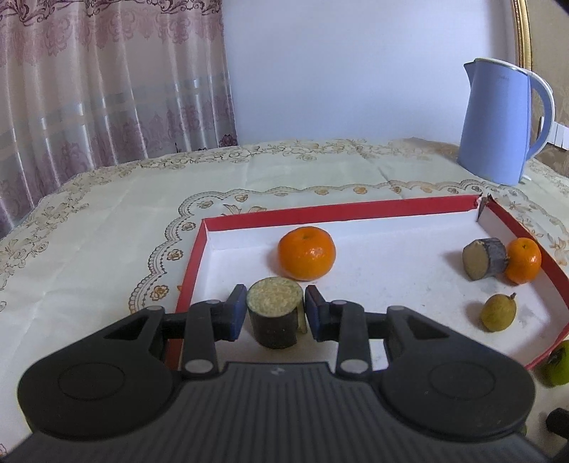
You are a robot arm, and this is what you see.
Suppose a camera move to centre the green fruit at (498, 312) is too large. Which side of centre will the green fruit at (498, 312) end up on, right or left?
left
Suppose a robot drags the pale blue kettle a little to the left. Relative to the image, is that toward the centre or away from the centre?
toward the centre
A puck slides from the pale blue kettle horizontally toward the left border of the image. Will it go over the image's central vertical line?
yes
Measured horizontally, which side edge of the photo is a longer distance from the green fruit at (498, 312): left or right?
left
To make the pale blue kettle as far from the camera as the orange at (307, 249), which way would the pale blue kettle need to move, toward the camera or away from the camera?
toward the camera
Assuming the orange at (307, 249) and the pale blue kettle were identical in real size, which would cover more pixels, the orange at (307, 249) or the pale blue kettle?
the orange
